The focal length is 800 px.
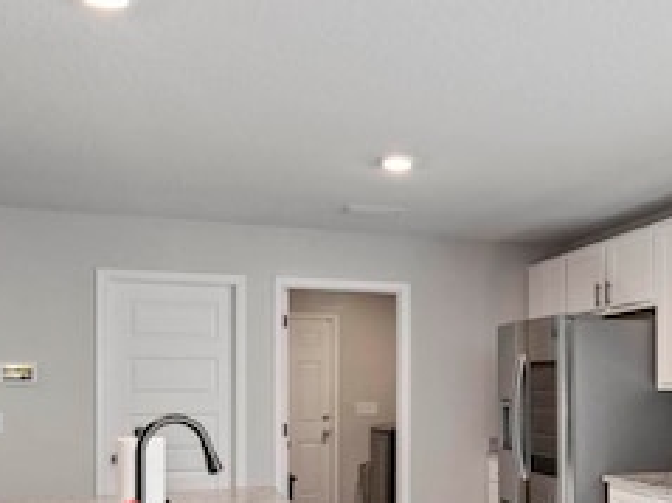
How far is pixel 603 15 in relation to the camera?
219 cm

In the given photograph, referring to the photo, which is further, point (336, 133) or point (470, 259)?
point (470, 259)

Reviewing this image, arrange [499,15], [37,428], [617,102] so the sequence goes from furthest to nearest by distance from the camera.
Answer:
[37,428]
[617,102]
[499,15]

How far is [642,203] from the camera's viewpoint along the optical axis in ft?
14.3

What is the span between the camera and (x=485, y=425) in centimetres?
535

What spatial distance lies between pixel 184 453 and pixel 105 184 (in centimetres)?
171

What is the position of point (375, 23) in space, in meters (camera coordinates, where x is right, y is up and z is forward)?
(0.13, 0.61, 2.33)

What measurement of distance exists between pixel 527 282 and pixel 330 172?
86.7 inches

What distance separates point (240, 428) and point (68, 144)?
2.09 m

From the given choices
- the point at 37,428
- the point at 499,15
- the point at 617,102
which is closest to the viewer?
the point at 499,15

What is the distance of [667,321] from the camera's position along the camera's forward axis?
12.4 feet

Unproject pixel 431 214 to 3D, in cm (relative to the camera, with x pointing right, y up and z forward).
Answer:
(58, 20, 472)

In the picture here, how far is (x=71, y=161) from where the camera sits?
3868 millimetres

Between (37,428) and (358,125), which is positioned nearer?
(358,125)

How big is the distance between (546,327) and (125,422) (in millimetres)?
2555

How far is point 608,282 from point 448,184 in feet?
3.68

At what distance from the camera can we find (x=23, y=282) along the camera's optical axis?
485 cm

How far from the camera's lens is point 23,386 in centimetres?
478

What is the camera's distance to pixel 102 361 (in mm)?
4870

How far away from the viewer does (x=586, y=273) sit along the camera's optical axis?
4.56m

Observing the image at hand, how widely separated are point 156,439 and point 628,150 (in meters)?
2.25

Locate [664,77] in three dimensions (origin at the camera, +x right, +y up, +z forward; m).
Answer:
(1.07, 0.56, 2.57)
